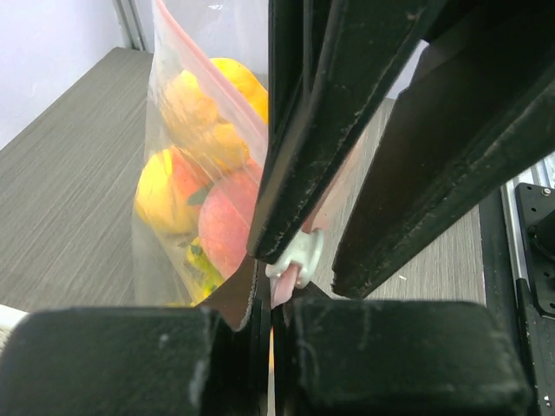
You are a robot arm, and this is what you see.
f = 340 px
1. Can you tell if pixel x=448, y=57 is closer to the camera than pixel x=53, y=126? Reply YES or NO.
YES
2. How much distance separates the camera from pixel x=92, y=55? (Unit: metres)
0.636 meters
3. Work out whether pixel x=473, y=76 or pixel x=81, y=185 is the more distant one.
pixel x=81, y=185
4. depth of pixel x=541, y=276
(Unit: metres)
0.399 meters
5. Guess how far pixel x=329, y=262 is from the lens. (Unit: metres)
0.413 meters
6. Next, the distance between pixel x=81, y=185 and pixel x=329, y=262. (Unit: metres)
0.357 meters
